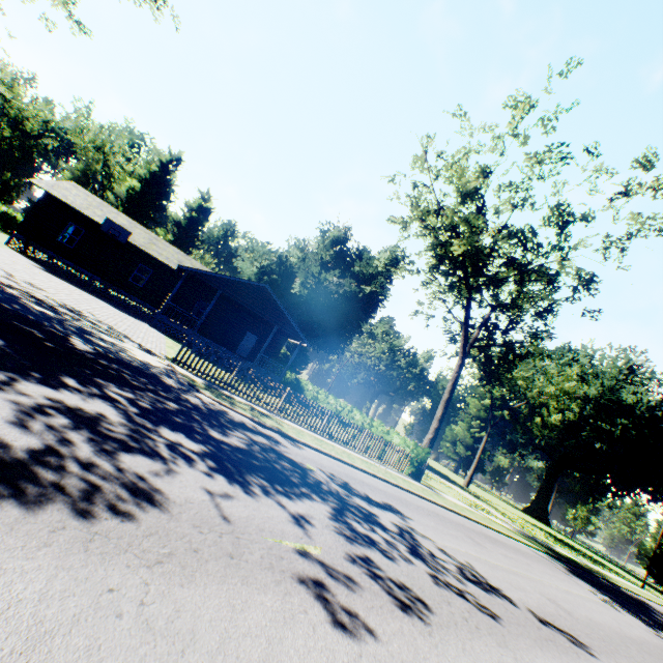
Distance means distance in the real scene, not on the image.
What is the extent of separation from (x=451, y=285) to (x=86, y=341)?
25208mm

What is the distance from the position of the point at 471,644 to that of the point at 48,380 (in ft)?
23.8

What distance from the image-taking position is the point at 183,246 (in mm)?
61938

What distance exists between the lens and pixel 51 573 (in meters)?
2.30

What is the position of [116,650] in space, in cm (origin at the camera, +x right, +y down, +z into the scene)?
(-133, 198, 206)

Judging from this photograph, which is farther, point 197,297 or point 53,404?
point 197,297

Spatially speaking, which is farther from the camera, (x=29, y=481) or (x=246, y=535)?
(x=246, y=535)

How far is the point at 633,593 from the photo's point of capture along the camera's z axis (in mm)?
25578

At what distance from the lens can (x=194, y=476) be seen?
4816 millimetres

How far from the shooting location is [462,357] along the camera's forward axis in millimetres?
22766

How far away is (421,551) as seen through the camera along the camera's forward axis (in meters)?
7.09

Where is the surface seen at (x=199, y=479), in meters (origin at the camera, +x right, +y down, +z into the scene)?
(-1.92, 2.14, 4.81)

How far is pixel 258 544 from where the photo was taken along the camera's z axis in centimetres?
403

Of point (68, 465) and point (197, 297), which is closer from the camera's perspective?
point (68, 465)

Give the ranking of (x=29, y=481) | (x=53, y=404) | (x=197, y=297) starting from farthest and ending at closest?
(x=197, y=297), (x=53, y=404), (x=29, y=481)

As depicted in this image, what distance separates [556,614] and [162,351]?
15.6 m

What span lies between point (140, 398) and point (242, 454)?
7.87 ft

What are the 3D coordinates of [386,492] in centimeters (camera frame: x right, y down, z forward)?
(190, 553, 1138)

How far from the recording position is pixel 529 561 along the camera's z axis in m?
13.5

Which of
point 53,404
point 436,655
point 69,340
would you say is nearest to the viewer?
point 436,655

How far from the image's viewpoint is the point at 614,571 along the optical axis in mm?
41000

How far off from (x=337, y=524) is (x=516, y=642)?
128 inches

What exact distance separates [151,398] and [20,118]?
70.4 meters
